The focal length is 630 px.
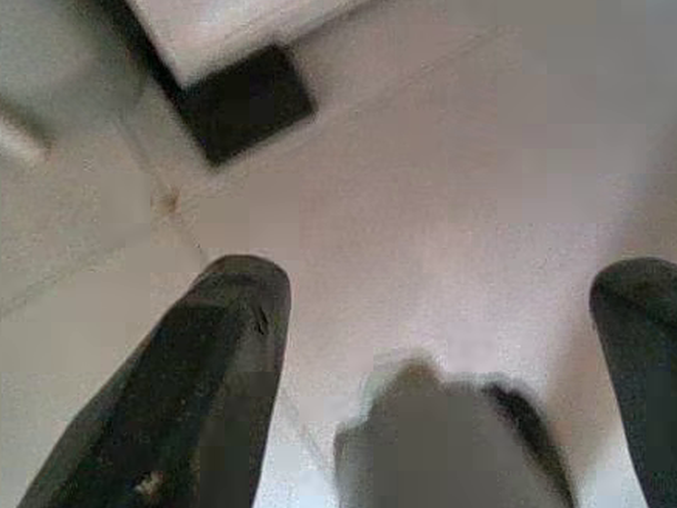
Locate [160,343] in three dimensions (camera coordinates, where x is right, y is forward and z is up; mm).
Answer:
(-20, 74, -10)

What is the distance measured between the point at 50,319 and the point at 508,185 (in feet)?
1.434

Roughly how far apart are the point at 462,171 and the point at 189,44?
0.269m

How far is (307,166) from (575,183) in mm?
257

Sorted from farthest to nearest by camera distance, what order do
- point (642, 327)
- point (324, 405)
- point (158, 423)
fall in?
point (324, 405) → point (642, 327) → point (158, 423)

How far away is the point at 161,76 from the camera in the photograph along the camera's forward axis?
0.585m

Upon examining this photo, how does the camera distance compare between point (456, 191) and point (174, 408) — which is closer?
point (174, 408)

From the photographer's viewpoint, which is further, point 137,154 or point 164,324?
point 137,154

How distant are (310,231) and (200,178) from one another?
0.117 metres

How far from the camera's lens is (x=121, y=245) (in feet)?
1.998

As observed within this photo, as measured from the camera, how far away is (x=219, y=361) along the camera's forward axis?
0.069 metres

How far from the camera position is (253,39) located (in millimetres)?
580

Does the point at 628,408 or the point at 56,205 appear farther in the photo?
the point at 56,205

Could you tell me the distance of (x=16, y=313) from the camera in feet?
1.973

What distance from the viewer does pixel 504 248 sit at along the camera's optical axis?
0.582 m

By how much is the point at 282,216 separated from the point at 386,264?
10.7cm

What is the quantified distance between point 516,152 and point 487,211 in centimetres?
6.7

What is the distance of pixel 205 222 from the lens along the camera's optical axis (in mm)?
608

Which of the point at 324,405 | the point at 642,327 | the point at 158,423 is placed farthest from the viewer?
the point at 324,405

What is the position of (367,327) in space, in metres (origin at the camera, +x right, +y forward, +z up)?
(0.027, 0.575, -0.066)

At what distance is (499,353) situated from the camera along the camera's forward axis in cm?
56.1

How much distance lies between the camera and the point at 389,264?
23.06 inches

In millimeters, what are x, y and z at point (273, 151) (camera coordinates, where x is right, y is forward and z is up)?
(-61, 616, 99)
